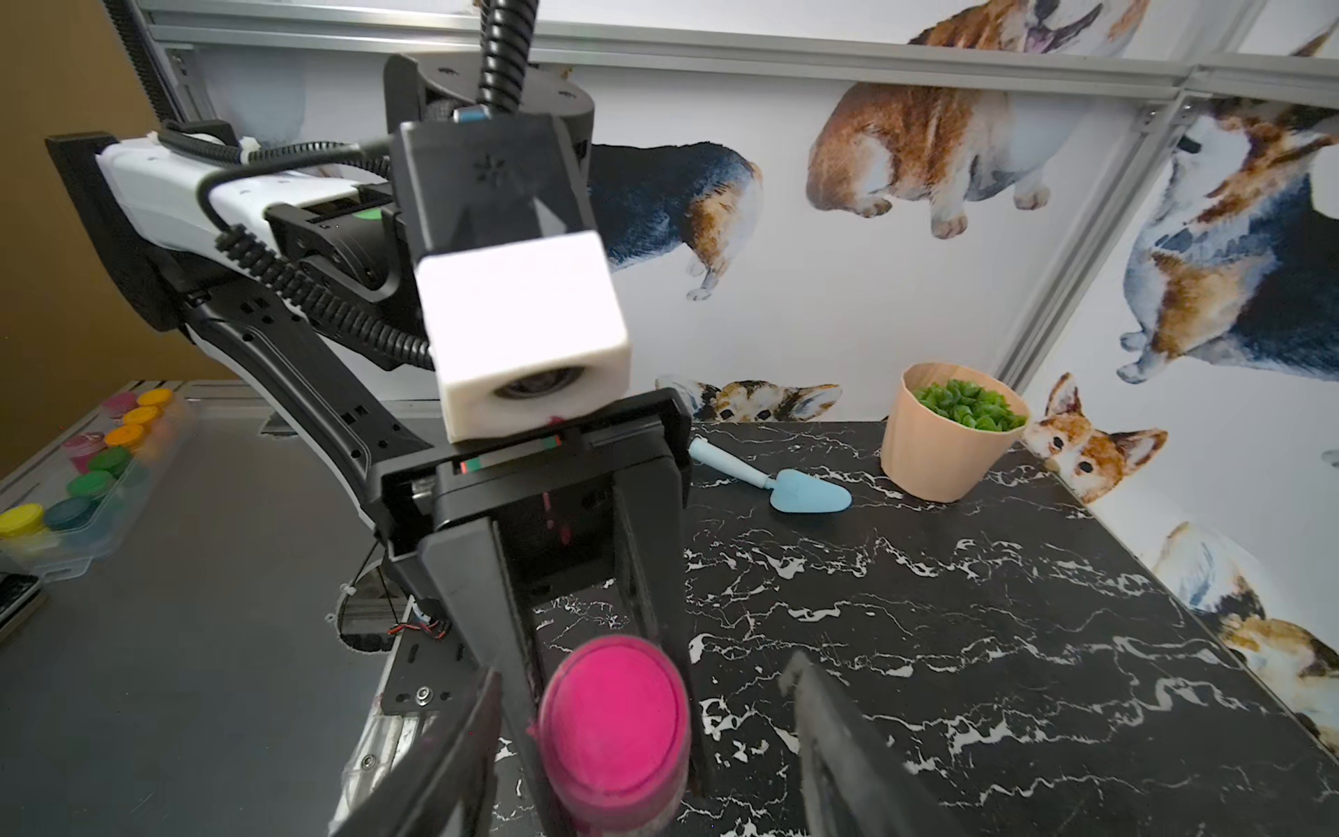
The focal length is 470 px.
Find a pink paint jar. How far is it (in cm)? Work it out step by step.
Location: (611, 730)
Edges: (535, 735), (690, 735)
Apparent size = 690 - 535 = 155 px
Actual size ≈ 3.1 cm
Depth = focal length · actual size / apparent size = 470 · 3.1 / 155 = 9.4 cm
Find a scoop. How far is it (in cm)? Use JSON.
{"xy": [802, 495], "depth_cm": 55.7}
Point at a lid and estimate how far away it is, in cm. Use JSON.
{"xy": [95, 483], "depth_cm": 48.8}
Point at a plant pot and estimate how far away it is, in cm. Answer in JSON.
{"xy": [936, 457], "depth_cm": 52.9}
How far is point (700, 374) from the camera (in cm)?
68.7
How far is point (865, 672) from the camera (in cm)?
42.0
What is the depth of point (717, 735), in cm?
37.9
